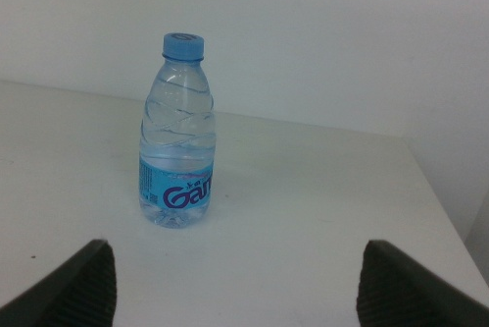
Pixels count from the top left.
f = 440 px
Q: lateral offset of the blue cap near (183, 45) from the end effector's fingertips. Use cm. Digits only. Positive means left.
+3.4

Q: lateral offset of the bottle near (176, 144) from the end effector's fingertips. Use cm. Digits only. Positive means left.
+4.1

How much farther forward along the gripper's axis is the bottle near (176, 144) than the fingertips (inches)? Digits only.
9.6

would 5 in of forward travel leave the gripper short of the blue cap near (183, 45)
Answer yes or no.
Yes

